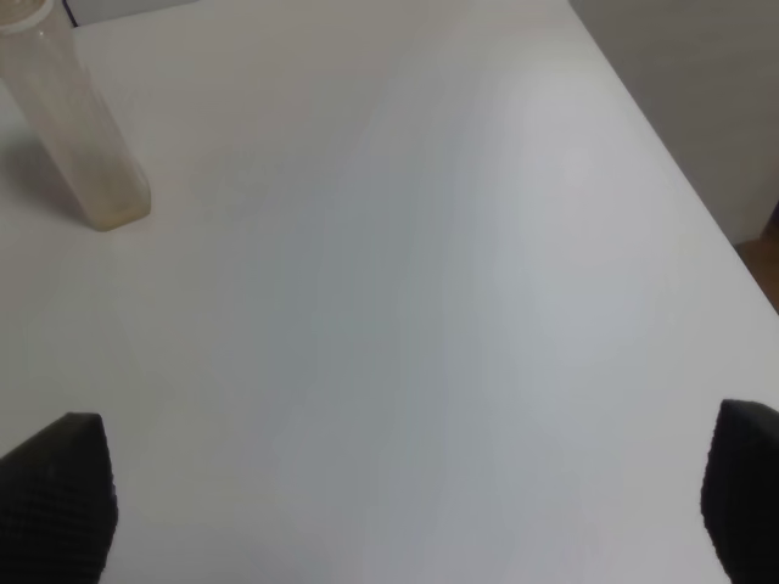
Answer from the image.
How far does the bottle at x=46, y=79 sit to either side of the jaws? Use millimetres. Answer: 188 mm to the left
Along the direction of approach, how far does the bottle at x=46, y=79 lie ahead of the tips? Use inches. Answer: 12.6 in
